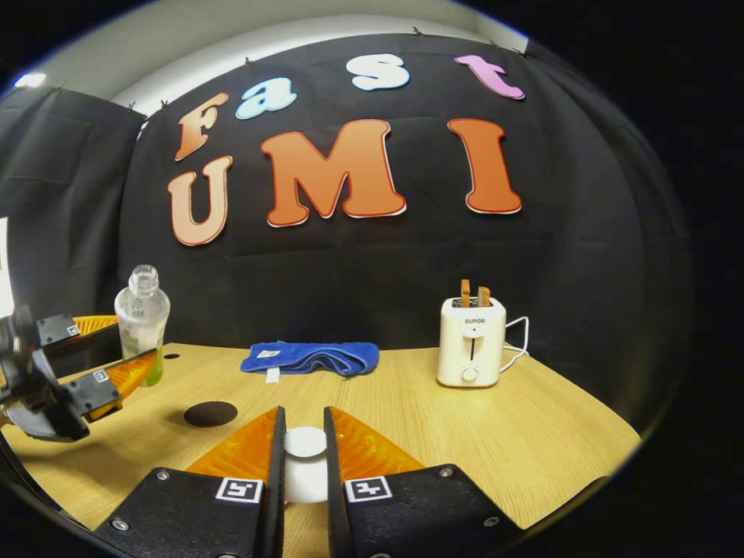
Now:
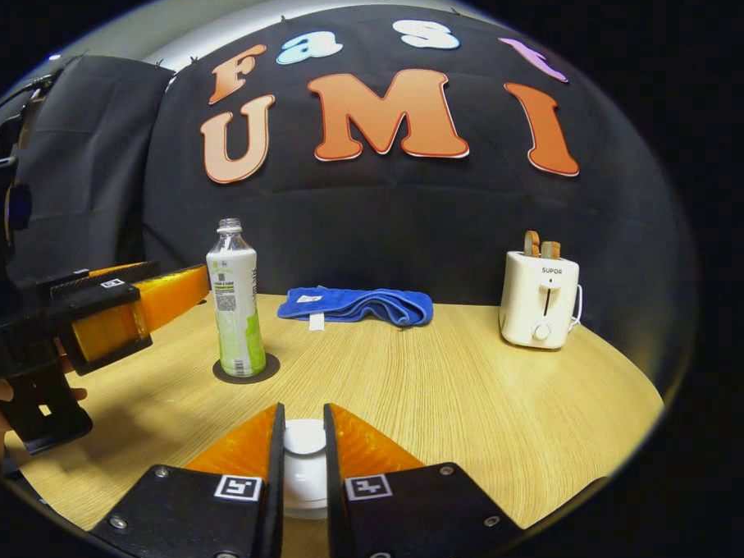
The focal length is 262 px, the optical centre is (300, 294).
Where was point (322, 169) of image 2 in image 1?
[275, 234]
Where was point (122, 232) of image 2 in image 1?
[100, 290]
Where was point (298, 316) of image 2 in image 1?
[258, 370]
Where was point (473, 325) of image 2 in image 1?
[414, 369]
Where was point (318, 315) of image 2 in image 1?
[274, 369]
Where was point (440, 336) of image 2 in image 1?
[379, 382]
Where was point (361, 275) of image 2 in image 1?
[314, 329]
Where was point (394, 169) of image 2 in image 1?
[338, 231]
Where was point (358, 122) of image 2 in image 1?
[305, 186]
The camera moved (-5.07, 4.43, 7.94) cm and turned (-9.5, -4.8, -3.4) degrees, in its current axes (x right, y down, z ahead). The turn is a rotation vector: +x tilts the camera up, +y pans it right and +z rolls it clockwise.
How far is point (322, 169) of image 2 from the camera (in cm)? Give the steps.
Same point in image 1: (275, 234)
Lens distortion: too large to triangulate
Depth ≈ 54.5 cm
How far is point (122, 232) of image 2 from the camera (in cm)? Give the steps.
Same point in image 1: (100, 290)
Lens distortion: too large to triangulate
Depth ≈ 78.6 cm
